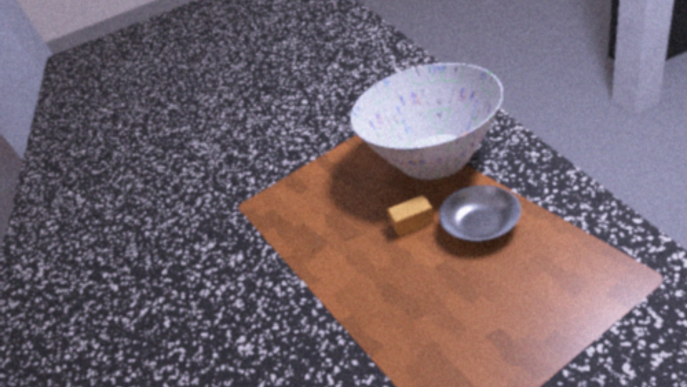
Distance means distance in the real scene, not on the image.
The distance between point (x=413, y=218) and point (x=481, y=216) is 9.0cm.
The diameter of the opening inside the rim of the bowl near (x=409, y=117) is 21.6cm.
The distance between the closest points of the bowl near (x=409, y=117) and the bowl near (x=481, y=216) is 4.4cm.
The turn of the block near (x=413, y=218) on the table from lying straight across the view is 16 degrees.
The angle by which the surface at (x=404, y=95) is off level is 62 degrees.
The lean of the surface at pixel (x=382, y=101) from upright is 26 degrees.
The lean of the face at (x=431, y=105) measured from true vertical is 31 degrees.
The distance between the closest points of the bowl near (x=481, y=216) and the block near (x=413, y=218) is 1.0cm.
